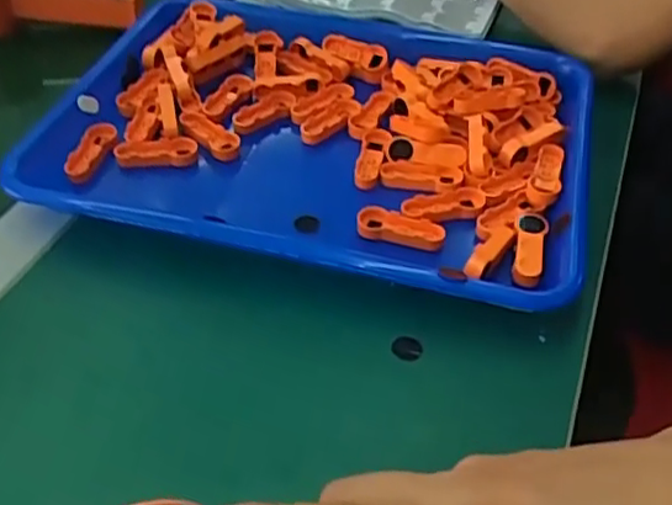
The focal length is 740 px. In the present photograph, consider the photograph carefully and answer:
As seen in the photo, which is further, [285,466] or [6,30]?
[6,30]

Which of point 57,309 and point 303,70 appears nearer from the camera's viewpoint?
point 57,309

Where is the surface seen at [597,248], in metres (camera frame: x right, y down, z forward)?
(0.150, -0.002, 0.423)

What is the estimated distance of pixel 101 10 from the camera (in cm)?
55.1

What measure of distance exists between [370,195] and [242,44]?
153 millimetres

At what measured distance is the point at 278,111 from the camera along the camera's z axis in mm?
495

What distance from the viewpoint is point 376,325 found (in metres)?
0.382

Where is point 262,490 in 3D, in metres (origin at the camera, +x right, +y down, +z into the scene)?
(-0.034, 0.110, 0.340)

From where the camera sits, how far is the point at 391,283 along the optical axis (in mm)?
384

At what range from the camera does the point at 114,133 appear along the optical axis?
473 millimetres

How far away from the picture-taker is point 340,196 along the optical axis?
1.482 feet

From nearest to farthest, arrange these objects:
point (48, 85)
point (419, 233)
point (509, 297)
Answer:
1. point (509, 297)
2. point (419, 233)
3. point (48, 85)

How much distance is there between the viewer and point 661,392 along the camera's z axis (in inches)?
32.53

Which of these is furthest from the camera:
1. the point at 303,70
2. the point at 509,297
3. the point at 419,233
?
the point at 303,70

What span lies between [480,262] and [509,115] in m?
0.138

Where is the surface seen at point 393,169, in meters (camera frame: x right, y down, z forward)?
(0.036, -0.051, 0.454)

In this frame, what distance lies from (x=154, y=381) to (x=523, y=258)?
204 millimetres

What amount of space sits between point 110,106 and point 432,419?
0.288 metres

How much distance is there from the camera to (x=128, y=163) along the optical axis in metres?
0.453

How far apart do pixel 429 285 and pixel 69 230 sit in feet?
0.645

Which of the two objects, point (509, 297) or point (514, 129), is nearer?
point (509, 297)

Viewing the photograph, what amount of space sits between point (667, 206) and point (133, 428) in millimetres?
615

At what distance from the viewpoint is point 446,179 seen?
17.94 inches
